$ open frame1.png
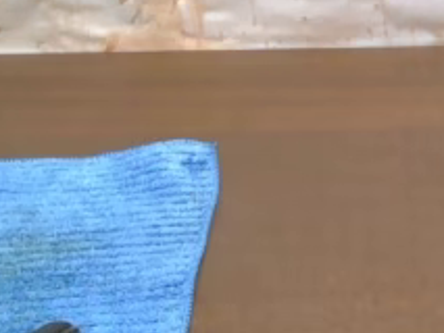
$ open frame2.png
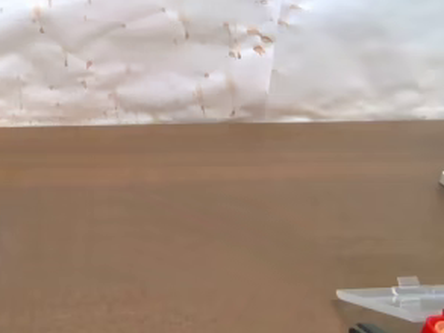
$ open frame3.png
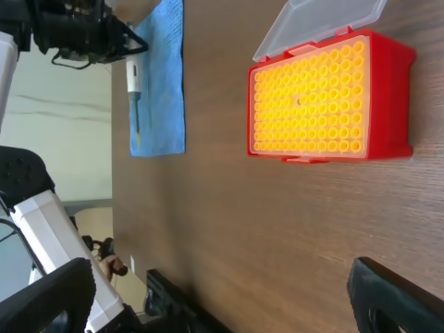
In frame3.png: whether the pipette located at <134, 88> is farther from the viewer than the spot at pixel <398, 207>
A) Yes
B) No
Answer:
A
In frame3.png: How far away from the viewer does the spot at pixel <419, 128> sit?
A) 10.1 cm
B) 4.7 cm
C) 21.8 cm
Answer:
C
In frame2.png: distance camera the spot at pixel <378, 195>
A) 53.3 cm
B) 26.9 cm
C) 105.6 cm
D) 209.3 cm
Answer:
A
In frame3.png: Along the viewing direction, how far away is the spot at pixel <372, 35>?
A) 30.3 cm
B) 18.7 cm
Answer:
B
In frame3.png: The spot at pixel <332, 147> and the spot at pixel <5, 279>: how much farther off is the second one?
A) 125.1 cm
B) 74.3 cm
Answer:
A
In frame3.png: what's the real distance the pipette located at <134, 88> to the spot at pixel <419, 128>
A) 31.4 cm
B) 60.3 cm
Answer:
B
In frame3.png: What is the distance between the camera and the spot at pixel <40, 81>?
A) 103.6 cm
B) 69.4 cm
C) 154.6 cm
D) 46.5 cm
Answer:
C
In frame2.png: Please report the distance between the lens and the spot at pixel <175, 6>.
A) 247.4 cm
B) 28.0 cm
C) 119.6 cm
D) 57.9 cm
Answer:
D
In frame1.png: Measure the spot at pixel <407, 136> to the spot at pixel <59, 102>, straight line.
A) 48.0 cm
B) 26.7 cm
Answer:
B
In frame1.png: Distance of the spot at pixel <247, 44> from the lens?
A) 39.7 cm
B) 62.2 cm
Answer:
B
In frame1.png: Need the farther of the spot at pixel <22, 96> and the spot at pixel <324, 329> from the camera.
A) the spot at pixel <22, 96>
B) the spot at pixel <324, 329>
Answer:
A
